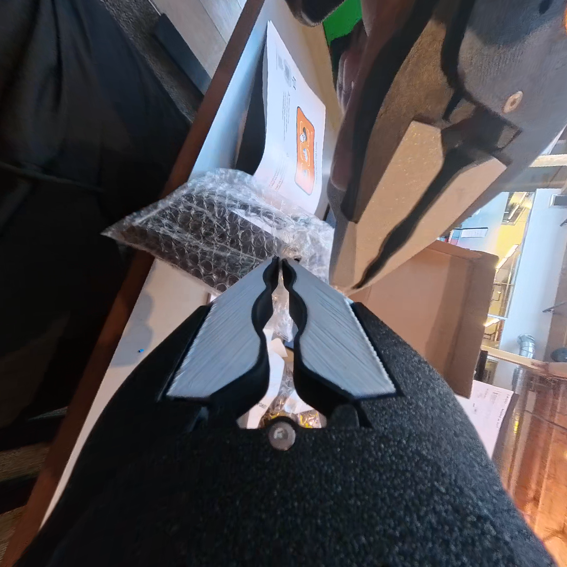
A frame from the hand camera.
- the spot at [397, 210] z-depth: 11 cm.
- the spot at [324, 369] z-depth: 7 cm.
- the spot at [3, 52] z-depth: 16 cm.
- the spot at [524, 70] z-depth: 7 cm.
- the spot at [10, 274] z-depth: 19 cm.
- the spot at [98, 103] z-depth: 22 cm.
